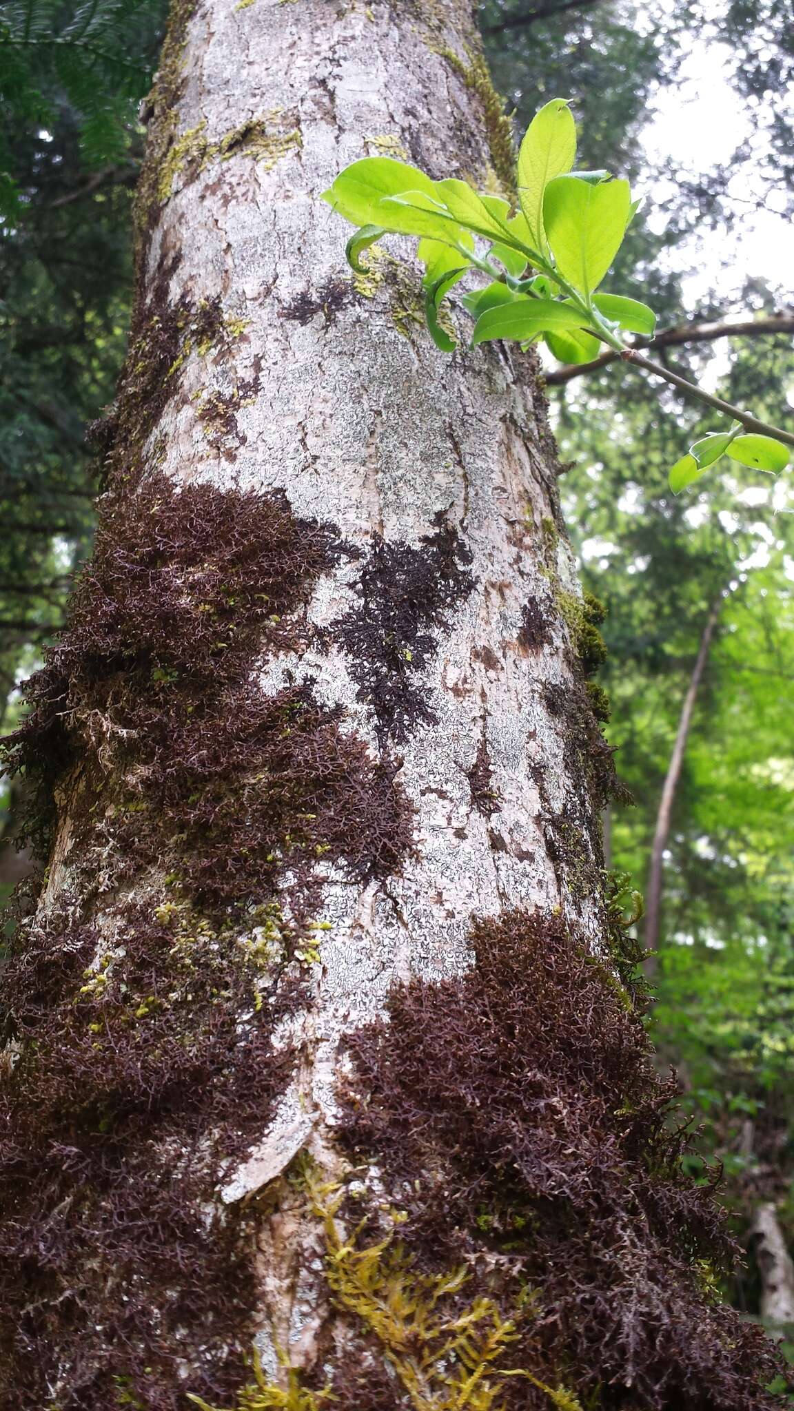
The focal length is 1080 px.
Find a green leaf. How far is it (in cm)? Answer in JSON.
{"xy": [544, 161], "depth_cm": 58.4}
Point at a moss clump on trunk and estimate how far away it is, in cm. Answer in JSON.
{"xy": [403, 625], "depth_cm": 61.2}
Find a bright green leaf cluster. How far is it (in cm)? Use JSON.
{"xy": [526, 260], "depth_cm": 60.8}
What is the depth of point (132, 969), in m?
0.54
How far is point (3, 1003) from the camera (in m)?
0.58
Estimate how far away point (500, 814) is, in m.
0.58
